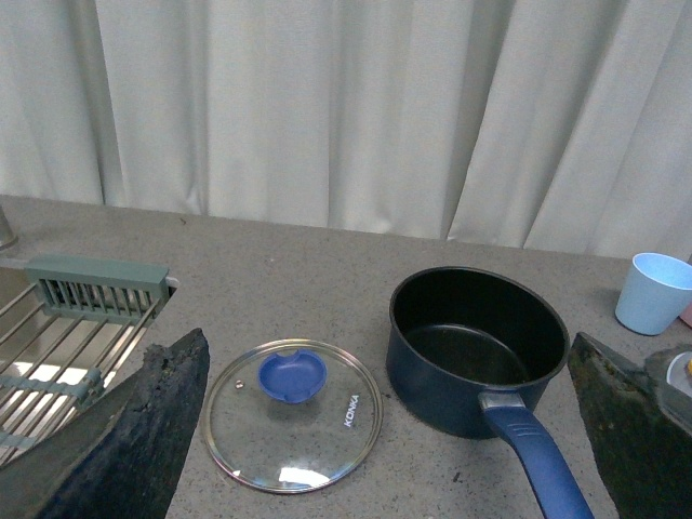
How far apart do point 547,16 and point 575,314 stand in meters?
0.375

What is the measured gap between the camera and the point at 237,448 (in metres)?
0.378

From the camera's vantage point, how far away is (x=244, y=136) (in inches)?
25.59

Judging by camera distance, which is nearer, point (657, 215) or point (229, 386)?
point (229, 386)

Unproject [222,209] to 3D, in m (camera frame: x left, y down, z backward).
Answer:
(0.208, -0.097, -0.727)

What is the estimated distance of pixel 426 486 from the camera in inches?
14.24

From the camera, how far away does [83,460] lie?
0.200ft

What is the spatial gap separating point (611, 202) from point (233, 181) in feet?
1.945

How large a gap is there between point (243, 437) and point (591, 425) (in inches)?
13.85

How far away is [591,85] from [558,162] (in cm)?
11.3

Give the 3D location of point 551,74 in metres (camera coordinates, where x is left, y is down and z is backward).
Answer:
(-0.272, -0.254, -0.565)

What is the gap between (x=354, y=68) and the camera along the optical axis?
58.6 centimetres

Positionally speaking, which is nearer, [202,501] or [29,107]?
[202,501]

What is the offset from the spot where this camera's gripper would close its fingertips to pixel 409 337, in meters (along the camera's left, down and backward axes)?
(-0.063, 0.064, -0.397)

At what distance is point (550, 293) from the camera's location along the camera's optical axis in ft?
1.999

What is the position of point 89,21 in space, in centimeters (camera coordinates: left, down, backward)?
(35.7, -34.2, -59.6)

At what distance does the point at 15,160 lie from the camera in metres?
0.713

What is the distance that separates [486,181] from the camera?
2.089ft

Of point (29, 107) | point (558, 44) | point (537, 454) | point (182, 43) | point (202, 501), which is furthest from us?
point (29, 107)

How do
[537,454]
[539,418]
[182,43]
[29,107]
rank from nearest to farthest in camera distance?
[537,454], [539,418], [182,43], [29,107]

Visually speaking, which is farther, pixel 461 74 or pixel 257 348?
pixel 461 74

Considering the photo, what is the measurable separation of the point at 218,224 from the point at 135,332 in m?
0.231

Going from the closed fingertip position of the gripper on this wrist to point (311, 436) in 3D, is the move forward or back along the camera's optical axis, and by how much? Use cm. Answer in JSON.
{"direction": "forward", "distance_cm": 29.1}

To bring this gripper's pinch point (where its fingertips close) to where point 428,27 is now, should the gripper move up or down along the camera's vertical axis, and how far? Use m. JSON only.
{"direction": "up", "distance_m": 0.315}

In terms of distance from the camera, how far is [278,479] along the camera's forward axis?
357mm

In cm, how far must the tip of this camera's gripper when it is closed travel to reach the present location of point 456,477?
32.5

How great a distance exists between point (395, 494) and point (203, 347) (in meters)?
0.318
